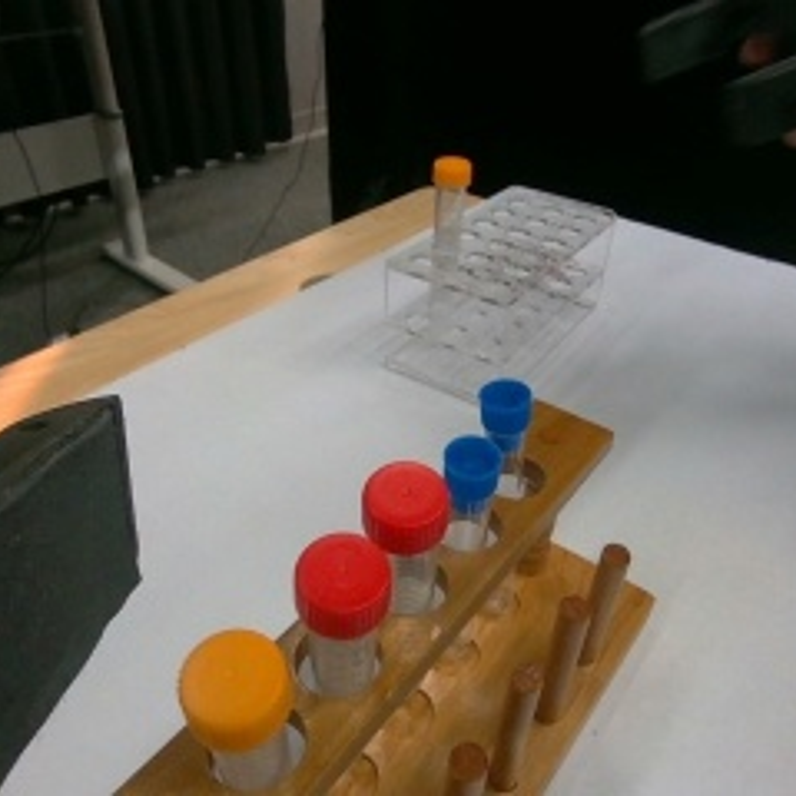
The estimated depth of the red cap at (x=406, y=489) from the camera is 171 mm.
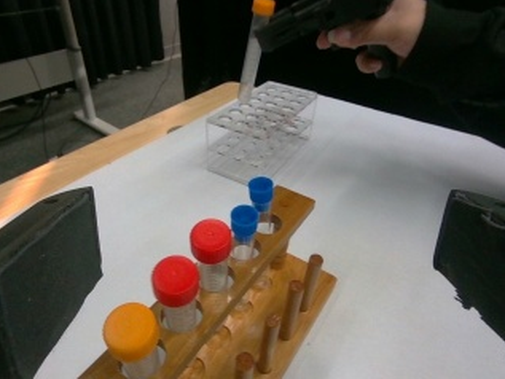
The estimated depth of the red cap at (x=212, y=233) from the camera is 170 mm.
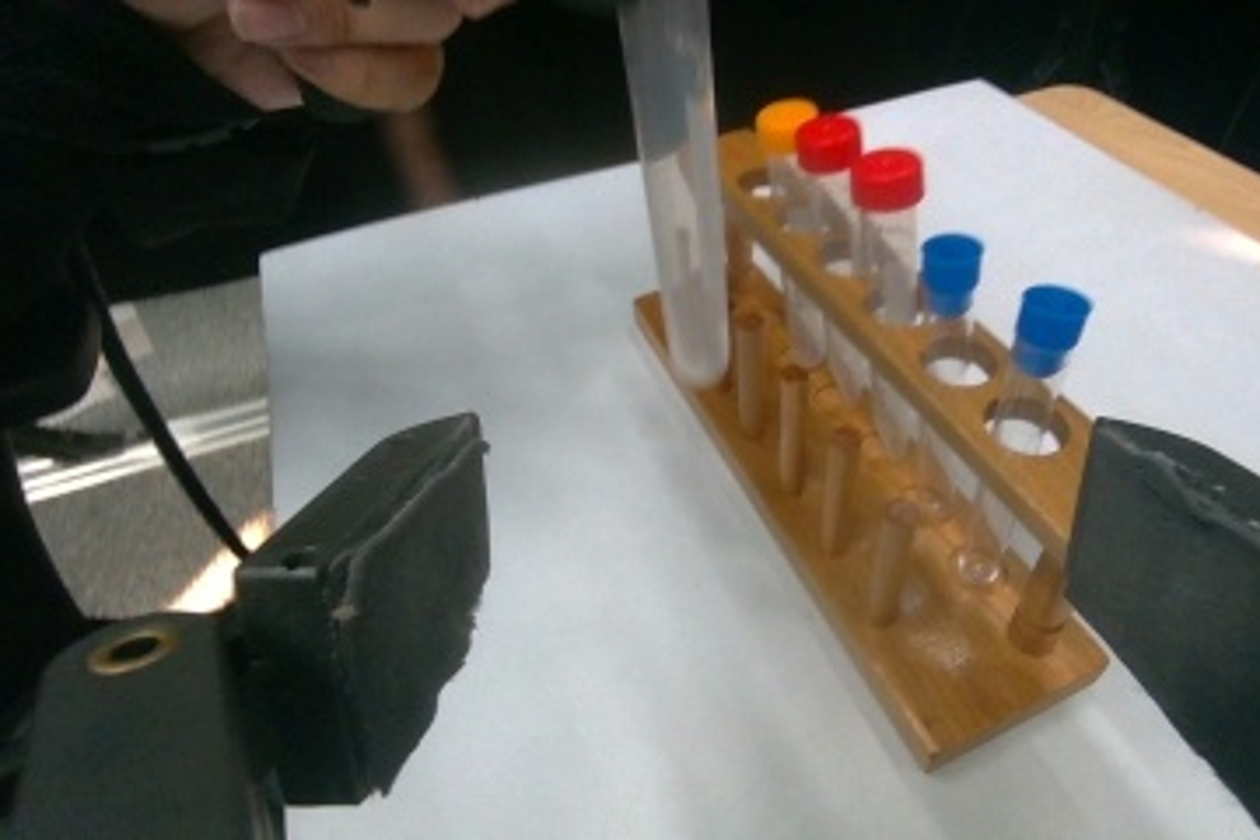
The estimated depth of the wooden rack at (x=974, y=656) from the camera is 237 mm.
